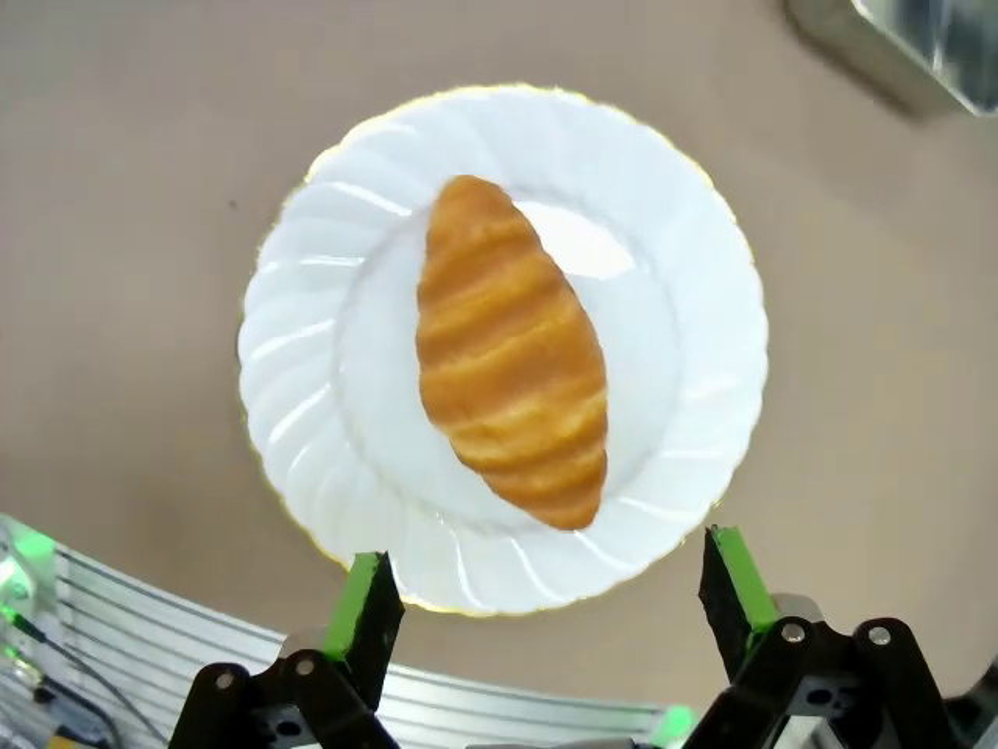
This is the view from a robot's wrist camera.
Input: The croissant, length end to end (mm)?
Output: Approximately 121 mm.
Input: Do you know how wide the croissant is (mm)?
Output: Approximately 65 mm.
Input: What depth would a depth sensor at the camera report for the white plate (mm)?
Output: Approximately 217 mm.
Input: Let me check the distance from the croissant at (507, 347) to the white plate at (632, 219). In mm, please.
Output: Approximately 79 mm.
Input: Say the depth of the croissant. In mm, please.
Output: Approximately 191 mm.
